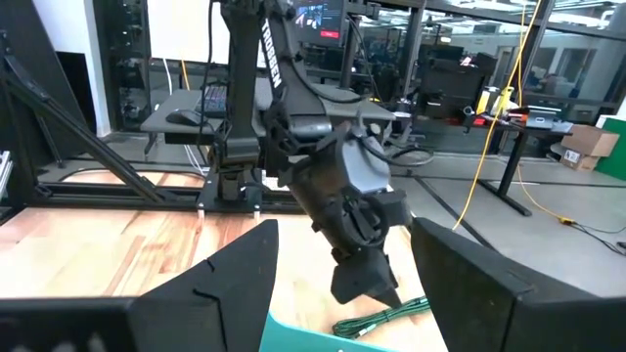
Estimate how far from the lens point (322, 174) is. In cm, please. 34 centimeters
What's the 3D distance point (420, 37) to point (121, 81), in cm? 312 centimeters
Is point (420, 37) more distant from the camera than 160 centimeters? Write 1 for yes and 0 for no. 1
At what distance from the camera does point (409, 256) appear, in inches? 22 inches
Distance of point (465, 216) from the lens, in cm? 259 centimeters
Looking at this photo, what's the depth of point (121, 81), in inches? 127 inches
